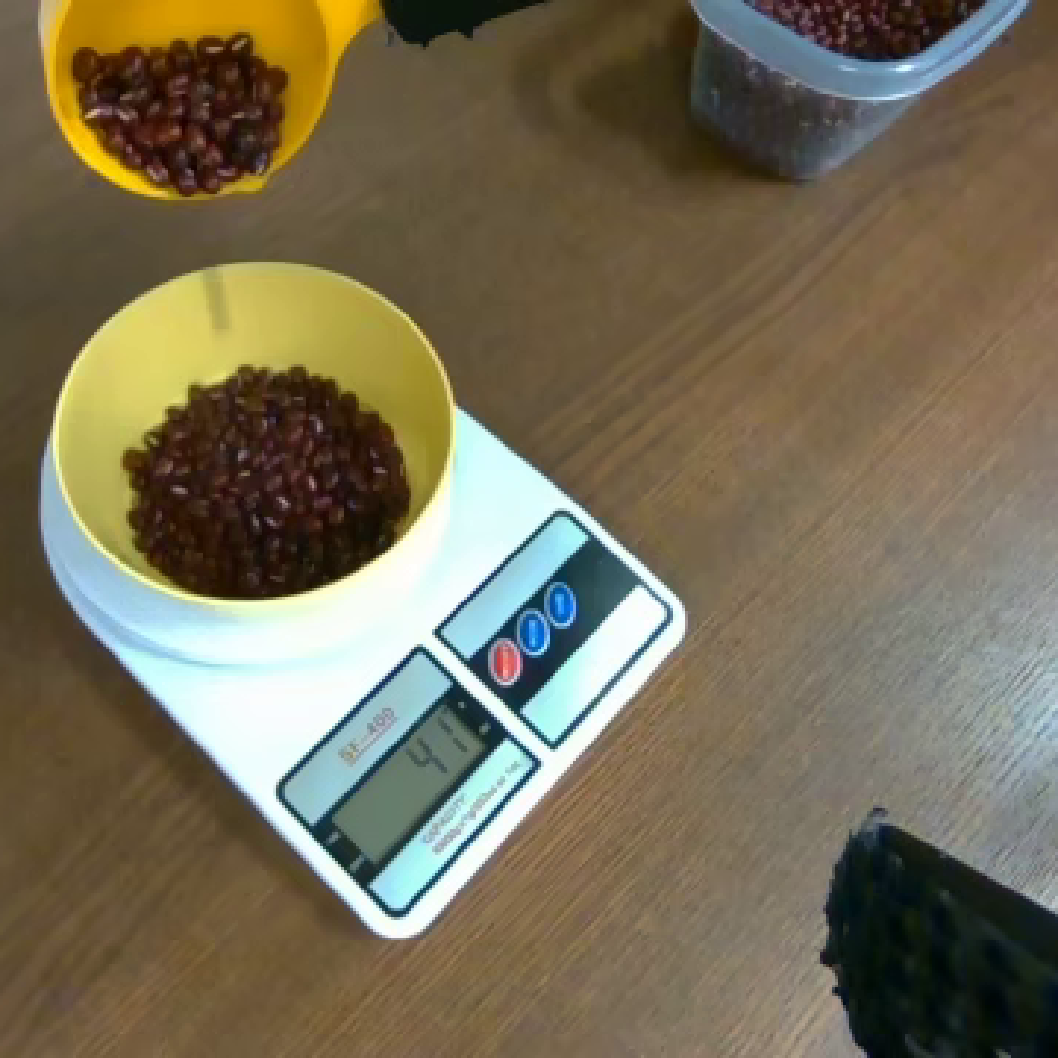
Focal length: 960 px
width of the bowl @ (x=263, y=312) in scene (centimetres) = 12
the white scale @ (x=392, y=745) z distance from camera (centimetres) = 31
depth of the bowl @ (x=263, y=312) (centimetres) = 32
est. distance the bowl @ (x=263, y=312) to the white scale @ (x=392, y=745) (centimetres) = 15
